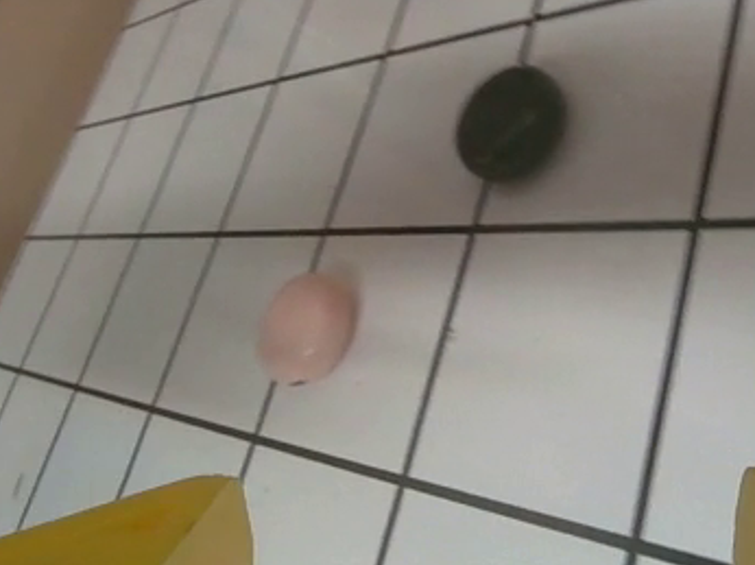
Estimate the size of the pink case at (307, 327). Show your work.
True size: about 5.0 cm
Edge pixels: (280, 382), (333, 277)
Size in pixels = sqrt((333 - 280)^2 + (382 - 277)^2) = 118 px
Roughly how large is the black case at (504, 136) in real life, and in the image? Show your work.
True size: about 4.9 cm
Edge pixels: (480, 178), (545, 70)
Size in pixels = sqrt((545 - 480)^2 + (178 - 70)^2) = 126 px
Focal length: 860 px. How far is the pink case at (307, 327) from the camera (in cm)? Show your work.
Distance = focal length * true size / size in pixels = 860 * 5.0 / 118 = 36.4 cm
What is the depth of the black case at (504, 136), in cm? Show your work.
Distance = focal length * true size / size in pixels = 860 * 4.9 / 126 = 33.4 cm
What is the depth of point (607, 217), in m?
0.305
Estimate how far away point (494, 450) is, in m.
0.294
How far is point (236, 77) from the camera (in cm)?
56.1
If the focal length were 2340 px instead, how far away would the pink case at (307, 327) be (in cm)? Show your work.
Distance = focal length * true size / size in pixels = 2340 * 5.0 / 118 = 99.2 cm
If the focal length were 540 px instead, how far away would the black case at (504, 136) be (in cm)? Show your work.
Distance = focal length * true size / size in pixels = 540 * 4.9 / 126 = 21.0 cm
